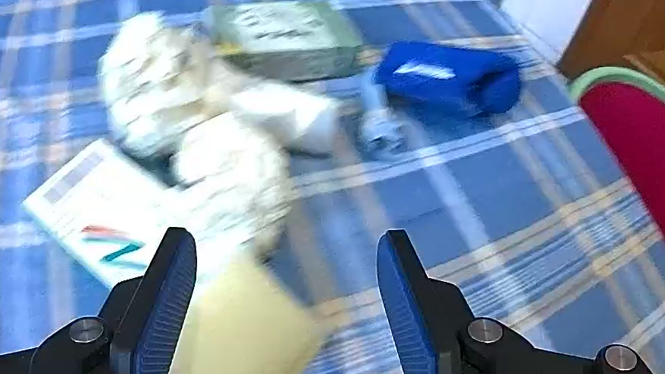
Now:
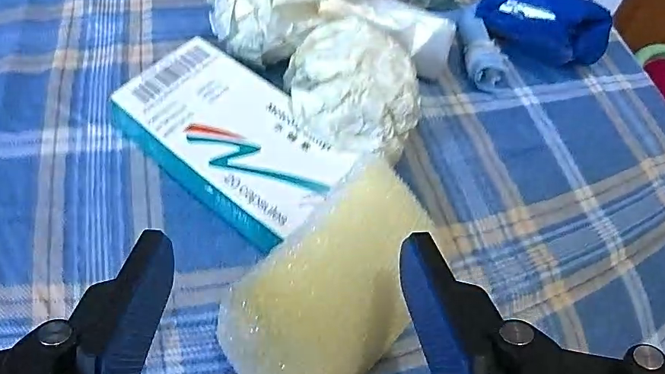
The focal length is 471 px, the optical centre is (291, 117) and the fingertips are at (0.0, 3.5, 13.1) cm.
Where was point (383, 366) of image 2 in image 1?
out of view
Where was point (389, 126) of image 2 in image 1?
[257, 218]
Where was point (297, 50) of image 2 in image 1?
[180, 149]
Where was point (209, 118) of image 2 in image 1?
[102, 218]
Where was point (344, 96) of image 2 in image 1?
[212, 195]
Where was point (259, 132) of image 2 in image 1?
[143, 230]
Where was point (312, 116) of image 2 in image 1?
[187, 213]
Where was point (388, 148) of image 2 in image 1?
[257, 238]
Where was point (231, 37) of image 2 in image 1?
[125, 138]
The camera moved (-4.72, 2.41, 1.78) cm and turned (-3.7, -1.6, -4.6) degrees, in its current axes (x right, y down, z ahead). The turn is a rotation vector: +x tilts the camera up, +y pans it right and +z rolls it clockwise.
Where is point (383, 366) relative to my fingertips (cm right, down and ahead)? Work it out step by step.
In image 1: out of view, so can't triangulate
Depth by eye ~ 13.9 cm
Right of the camera ~ 3.1 cm
Down from the camera ~ 8.3 cm
Offset = (right, down, depth) - fingertips = (3.1, 8.3, 13.9) - (0.0, 3.5, 13.1) = (3.1, 4.8, 0.8) cm
Is that point where the fingertips would close? no
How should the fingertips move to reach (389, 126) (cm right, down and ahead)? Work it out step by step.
In image 1: (257, 218)
Lens distortion: small
Corrected for the turn = (257, 218) rotated by (3.7, 1.6, 4.6) degrees = (264, 184)
Shift in x = 264 - 389 = -125 px
Pixels from centre = 264 - 291 = -27 px
Depth = (focal length * move right - pixels from centre * move ahead) / shift = (471 * (-4.72) - (-27) * 1.78) / (-125) = (-2223.12 - (-48.06)) / (-125) = -2175.06 / (-125) = 17.4 cm
Right of the camera = (x - centre x) * depth / focal length = (389 - 291) * 17.4 / 471 = 3.6 cm
Down from the camera = (y - centre y) * depth / focal length = (126 - 117) * 17.4 / 471 = 0.3 cm
Offset = (right, down, depth) - fingertips = (3.6, 0.3, 17.4) - (0.0, 3.5, 13.1) = (3.6, -3.2, 4.3) cm
Is that point where the fingertips would close? no
